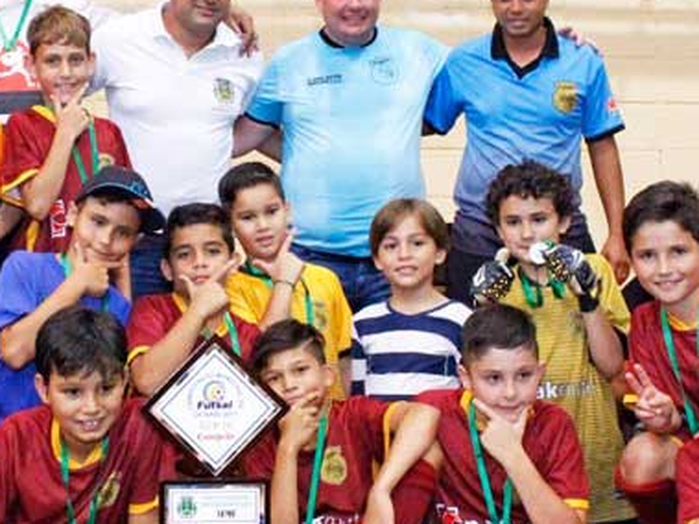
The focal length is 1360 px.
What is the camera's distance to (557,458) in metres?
3.28

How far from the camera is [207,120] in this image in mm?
4172

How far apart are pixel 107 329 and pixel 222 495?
0.47 metres

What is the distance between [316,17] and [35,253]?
2940 mm

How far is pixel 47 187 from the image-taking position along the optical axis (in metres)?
3.67

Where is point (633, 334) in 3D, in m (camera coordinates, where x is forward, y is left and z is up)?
(3.57, -0.71, -0.18)

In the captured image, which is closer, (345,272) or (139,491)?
(139,491)

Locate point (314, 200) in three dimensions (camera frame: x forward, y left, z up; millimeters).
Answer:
(4159, 110, 189)

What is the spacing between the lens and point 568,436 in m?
3.30

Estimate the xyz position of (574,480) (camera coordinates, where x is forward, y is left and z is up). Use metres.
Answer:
(3.29, -0.52, -0.51)

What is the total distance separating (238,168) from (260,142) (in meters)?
0.80

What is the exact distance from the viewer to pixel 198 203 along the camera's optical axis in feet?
11.6

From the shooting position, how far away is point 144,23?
13.9ft

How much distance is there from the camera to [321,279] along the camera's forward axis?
3.75 m

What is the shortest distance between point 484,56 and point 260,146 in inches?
30.5

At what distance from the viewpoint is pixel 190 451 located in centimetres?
283

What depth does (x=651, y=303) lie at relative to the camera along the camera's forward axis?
143 inches

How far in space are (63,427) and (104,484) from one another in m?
0.16

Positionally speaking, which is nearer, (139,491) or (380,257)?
(139,491)

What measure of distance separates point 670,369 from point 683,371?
1.2 inches
